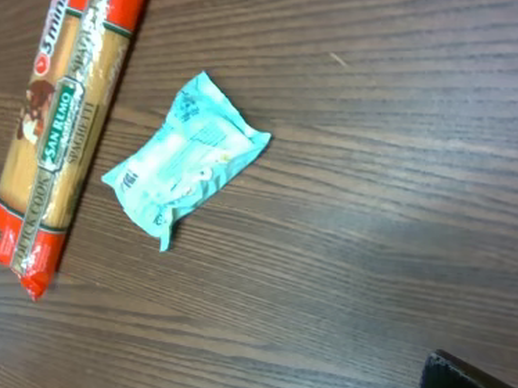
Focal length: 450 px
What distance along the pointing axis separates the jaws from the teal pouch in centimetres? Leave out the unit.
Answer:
24.6
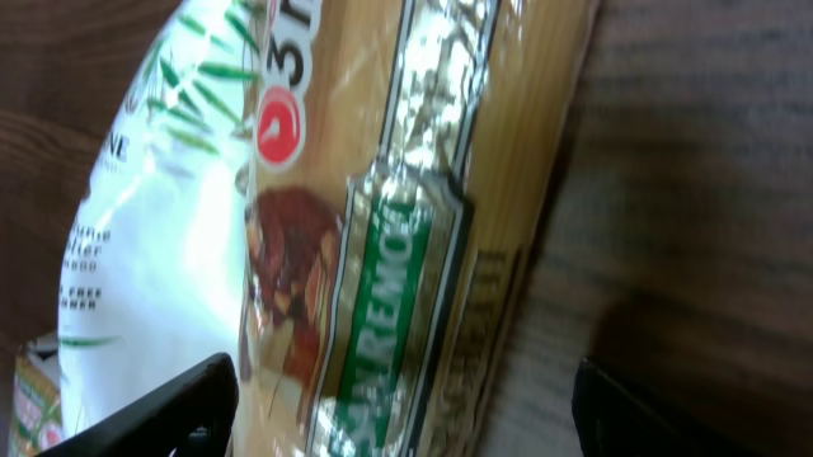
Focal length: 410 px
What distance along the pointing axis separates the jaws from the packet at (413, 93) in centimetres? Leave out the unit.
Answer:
1.4
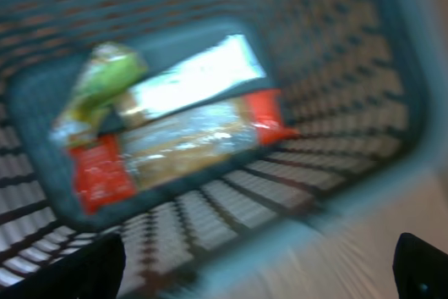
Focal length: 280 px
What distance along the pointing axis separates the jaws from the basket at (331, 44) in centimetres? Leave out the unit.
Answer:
26.7
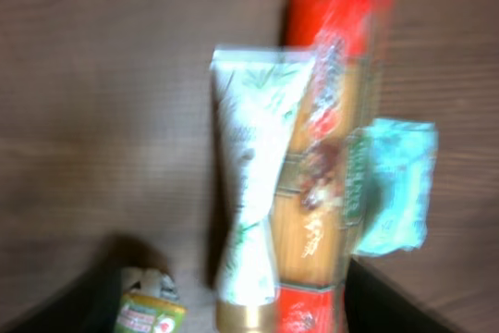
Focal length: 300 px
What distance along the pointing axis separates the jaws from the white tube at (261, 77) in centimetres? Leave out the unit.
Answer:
15.1
